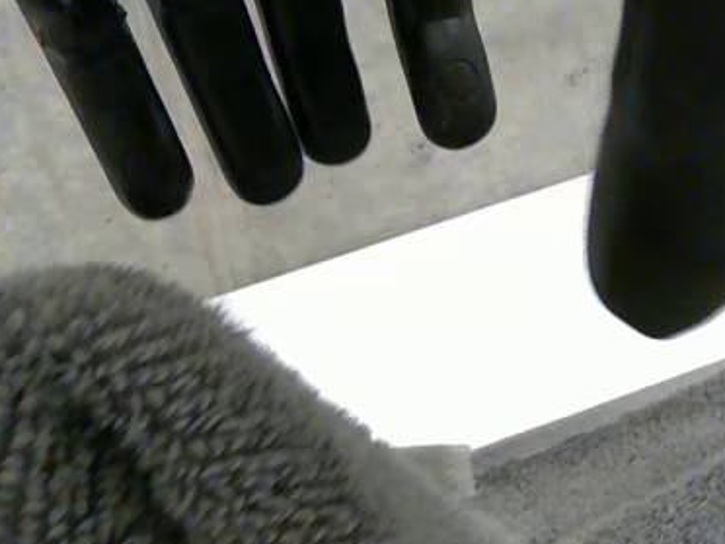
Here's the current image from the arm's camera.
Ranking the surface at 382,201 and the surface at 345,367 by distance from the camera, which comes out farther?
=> The surface at 382,201.
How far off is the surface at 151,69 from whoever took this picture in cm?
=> 61.7 cm.
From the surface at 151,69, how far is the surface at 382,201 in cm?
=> 23.7 cm.
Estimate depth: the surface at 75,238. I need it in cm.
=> 60.8 cm.
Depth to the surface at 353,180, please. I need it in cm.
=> 70.5 cm.
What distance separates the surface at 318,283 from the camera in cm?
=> 63.7 cm.
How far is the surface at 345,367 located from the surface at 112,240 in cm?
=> 26.4 cm.
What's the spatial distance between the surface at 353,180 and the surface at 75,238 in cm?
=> 24.5 cm.
